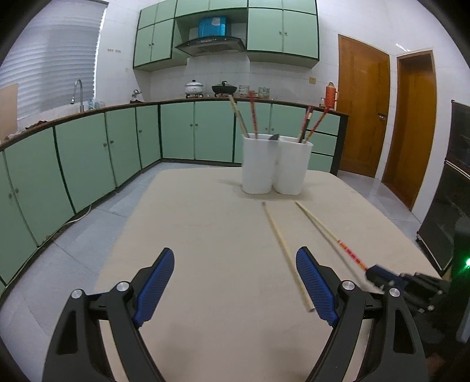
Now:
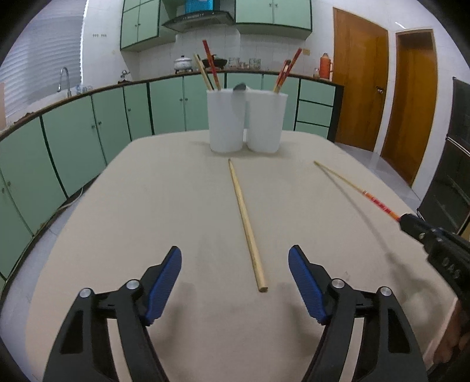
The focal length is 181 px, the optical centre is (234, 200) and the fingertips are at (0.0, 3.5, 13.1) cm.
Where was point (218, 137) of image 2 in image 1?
[252, 181]
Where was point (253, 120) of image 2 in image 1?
[282, 165]
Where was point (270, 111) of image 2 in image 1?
[298, 158]
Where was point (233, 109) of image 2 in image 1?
[267, 156]
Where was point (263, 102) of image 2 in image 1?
[293, 150]
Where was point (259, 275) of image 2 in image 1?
[307, 300]
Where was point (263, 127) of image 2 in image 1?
[290, 172]
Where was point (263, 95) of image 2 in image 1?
[294, 145]
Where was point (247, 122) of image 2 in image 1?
[277, 167]
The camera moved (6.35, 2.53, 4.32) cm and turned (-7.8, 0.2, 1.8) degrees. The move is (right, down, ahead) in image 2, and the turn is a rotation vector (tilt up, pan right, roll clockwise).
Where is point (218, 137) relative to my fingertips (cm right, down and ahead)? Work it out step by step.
In image 1: (252, 181)
Lens distortion: small
With the camera's turn undone = (252, 181) rotated by (7.8, -0.2, -1.8) degrees = (251, 155)
Disparity in x = 251 − 218 = 33 px
Pixels from centre = 251 − 234 = 17 px
Depth = (focal length × move right − pixels from centre × move ahead) / disparity = (181 × 6.35 − 17 × 4.32) / 33 = (1149.35 − 73.44) / 33 = 1075.91 / 33 = 32.6 cm
Right of the camera ≈ -3.1 cm
Down from the camera ≈ -11.8 cm
From the fingertips = (right, down, depth) − fingertips = (-3.1, -11.8, 32.6) − (0.0, 3.5, 13.1) = (-3.1, -15.3, 19.5) cm
Between the fingers? no
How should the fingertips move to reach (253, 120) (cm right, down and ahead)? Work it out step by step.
In image 1: (282, 165)
Lens distortion: small
With the camera's turn undone = (282, 165) rotated by (7.8, -0.2, -1.8) degrees = (282, 137)
Disparity in x = 282 − 253 = 29 px
Pixels from centre = 282 − 234 = 48 px
Depth = (focal length × move right − pixels from centre × move ahead) / disparity = (181 × 6.35 − 48 × 4.32) / 29 = (1149.35 − 207.36) / 29 = 941.99 / 29 = 32.5 cm
Right of the camera ≈ 3.6 cm
Down from the camera ≈ -15.5 cm
From the fingertips = (right, down, depth) − fingertips = (3.6, -15.5, 32.5) − (0.0, 3.5, 13.1) = (3.6, -19.0, 19.4) cm
Between the fingers? no
